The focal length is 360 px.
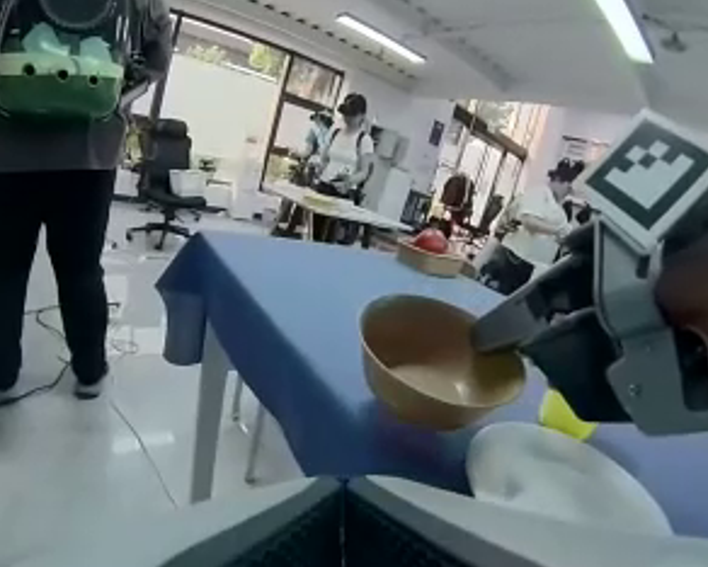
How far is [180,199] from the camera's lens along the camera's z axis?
288.6cm

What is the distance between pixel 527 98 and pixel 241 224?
422.4 centimetres

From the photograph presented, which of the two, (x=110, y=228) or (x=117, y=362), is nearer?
(x=117, y=362)

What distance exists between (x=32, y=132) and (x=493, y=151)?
5.774 metres

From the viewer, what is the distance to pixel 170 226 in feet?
9.852

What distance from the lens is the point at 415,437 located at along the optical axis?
0.240 metres

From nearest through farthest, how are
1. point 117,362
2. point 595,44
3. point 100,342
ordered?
point 100,342
point 117,362
point 595,44

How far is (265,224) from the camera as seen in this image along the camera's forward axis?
484.0 centimetres

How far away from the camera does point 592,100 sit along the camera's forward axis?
4018 mm

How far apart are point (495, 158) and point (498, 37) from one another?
85.26 inches

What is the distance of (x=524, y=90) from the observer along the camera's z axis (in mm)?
4487

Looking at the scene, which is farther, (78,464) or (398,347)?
(78,464)

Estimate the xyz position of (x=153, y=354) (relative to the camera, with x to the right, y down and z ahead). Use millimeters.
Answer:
(-914, 324, 1524)

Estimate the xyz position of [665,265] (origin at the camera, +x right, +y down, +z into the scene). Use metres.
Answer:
(0.139, -0.009, 0.137)

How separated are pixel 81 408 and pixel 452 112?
5926 mm

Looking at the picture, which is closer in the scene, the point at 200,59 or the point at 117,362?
the point at 117,362

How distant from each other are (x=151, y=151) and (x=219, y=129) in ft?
7.025

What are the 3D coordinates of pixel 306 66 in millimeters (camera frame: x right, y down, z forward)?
(-687, -3256, 5022)

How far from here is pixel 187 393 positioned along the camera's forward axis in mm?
1365

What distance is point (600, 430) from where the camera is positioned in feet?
1.016

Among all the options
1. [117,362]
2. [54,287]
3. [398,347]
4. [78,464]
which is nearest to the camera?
[398,347]

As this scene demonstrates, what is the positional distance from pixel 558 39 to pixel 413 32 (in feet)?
5.061

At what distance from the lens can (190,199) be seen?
2932mm
